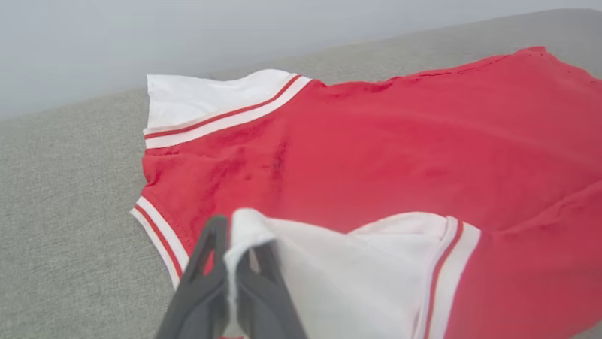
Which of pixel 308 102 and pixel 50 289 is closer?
pixel 50 289

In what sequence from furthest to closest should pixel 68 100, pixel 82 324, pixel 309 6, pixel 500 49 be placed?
pixel 309 6 > pixel 68 100 > pixel 500 49 > pixel 82 324

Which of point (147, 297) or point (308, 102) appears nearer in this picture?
point (147, 297)

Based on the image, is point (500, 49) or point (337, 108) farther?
point (500, 49)

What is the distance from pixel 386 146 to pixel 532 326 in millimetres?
156

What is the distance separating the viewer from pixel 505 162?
302 mm

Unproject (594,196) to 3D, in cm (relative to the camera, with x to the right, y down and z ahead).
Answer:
(20.8, 2.0, 28.1)

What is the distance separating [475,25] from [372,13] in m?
0.18

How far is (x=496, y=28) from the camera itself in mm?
520

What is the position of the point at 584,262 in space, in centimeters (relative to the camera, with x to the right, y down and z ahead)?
(17.9, 5.9, 24.6)

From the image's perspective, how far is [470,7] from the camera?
73.3 centimetres

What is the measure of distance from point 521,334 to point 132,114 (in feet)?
1.12

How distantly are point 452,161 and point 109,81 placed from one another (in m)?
0.48

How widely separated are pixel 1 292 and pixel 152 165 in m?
0.13

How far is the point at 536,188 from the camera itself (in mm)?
285

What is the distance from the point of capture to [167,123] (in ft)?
0.96

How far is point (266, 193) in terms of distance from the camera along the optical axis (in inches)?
10.07

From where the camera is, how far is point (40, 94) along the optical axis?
49.6 centimetres

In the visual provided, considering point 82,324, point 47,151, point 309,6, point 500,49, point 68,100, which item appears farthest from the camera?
point 309,6

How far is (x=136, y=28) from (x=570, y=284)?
54.6cm

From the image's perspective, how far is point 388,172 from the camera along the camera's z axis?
0.29 meters

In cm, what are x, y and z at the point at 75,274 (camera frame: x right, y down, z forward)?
(-13.9, 6.5, 20.5)

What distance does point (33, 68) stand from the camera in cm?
47.1
